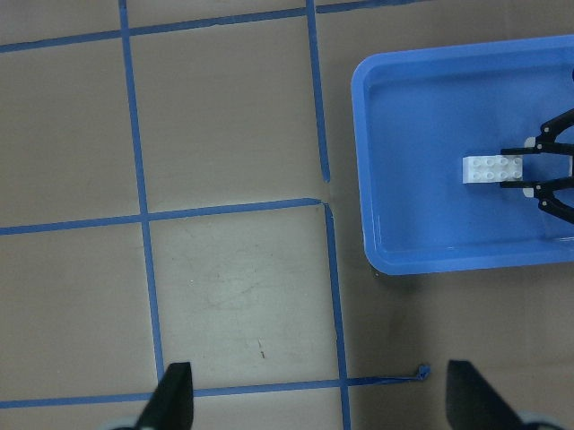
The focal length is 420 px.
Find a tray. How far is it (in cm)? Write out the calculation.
Location: (448, 260)
Edges: (461, 46), (478, 268)
Size in the image = √((478 - 461)² + (268 - 46)²) = 223 px
Real size ≈ 26.3 cm
Distance = focal length · real size / size in the image = 420 · 26.3 / 223 = 49.5 cm
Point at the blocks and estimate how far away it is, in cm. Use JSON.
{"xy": [491, 167], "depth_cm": 50.1}
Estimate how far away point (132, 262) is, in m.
0.55
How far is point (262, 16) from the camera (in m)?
0.53
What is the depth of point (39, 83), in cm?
54.6
